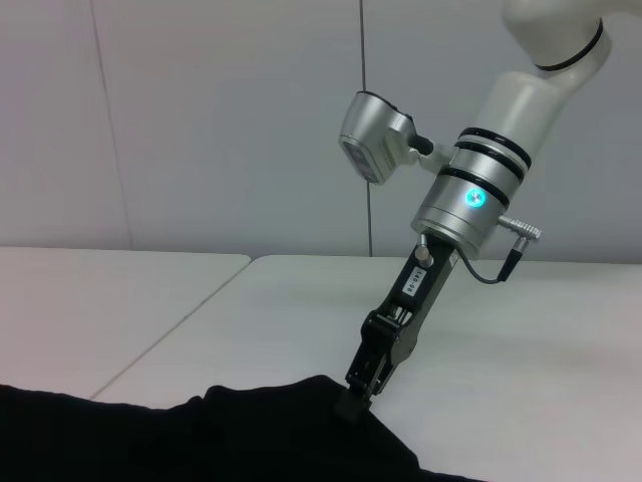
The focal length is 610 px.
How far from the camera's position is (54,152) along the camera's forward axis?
92.9 centimetres

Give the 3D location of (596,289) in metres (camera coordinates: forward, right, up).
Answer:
(0.683, 0.312, -0.050)

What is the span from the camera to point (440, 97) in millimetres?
774

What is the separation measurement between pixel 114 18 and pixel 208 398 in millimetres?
592

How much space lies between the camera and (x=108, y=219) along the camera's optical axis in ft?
3.107

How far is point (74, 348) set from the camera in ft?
2.043

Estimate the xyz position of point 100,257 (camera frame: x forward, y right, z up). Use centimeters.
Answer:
(91.1, -31.6, -1.9)

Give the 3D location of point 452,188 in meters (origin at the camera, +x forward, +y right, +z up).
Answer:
(0.446, 0.101, 0.041)

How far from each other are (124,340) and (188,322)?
0.068 metres

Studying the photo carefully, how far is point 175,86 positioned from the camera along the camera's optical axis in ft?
2.803

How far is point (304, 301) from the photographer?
70.4 cm

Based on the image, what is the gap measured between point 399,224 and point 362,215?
53mm

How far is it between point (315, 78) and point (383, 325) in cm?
46.8

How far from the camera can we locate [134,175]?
2.995 ft

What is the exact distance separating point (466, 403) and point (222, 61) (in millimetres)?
562

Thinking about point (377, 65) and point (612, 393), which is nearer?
point (612, 393)

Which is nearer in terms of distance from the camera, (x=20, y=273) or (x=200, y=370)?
(x=200, y=370)

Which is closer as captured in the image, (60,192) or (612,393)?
(612,393)

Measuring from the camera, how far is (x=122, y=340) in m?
0.635

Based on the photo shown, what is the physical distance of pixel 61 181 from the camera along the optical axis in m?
0.943

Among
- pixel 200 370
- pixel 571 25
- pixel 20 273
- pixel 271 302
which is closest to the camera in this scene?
pixel 571 25

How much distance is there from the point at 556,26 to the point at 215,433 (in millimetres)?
374

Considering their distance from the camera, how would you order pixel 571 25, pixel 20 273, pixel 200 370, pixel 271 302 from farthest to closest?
pixel 20 273
pixel 271 302
pixel 200 370
pixel 571 25
